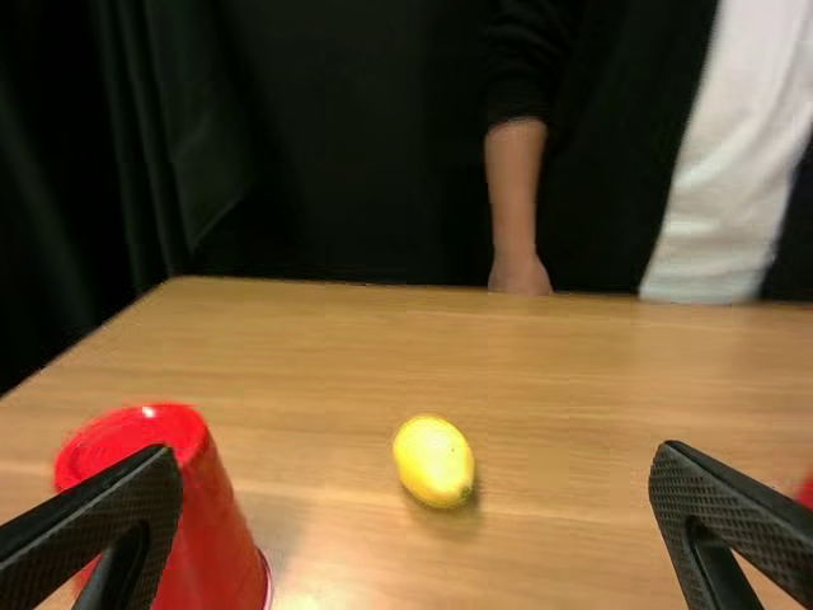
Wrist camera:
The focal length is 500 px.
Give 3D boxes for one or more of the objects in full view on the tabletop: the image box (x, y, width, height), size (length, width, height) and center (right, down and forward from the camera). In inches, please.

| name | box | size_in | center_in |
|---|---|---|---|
| yellow lemon | [393, 414, 81, 94] | [2.2, 1.6, 1.8] | [0.6, 4.4, 12.8] |

